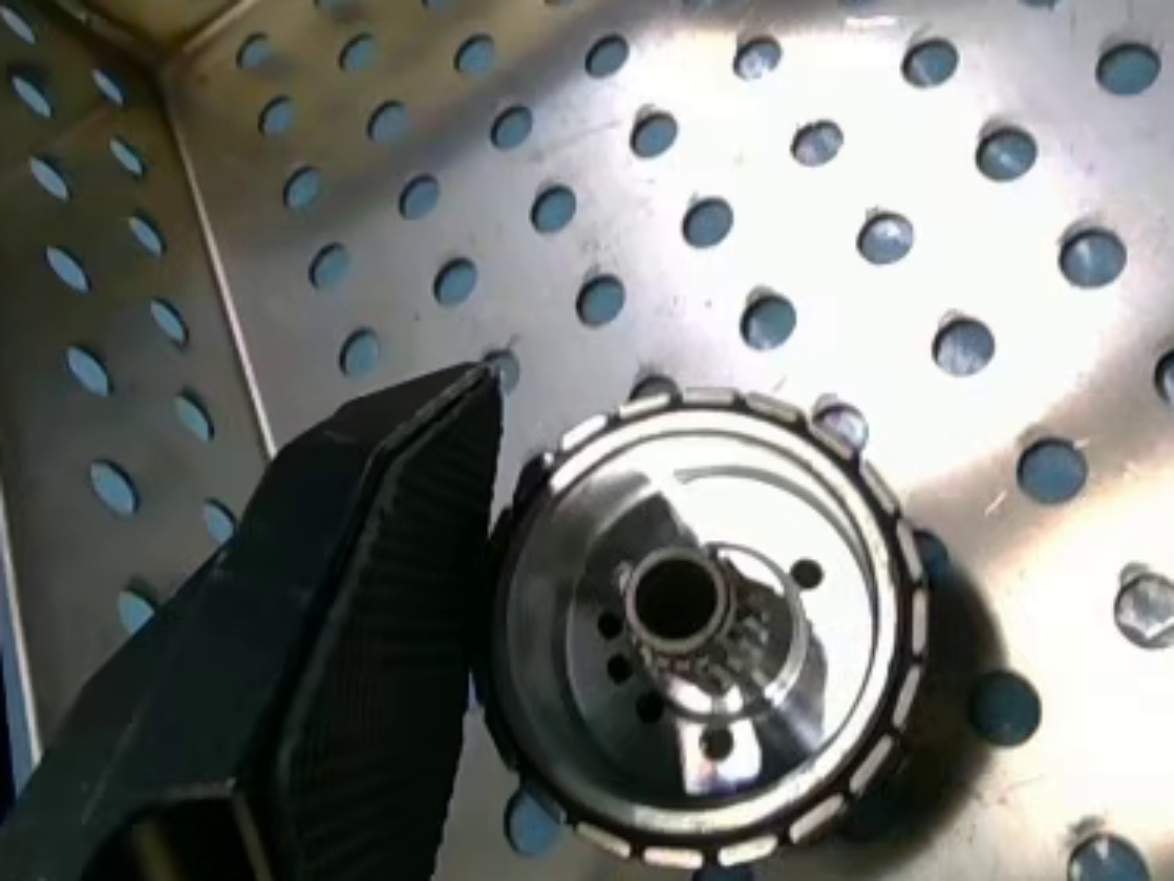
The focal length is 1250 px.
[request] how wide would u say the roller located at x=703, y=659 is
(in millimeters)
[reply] 32 mm.
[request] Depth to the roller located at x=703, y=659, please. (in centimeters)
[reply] 9.1 cm.
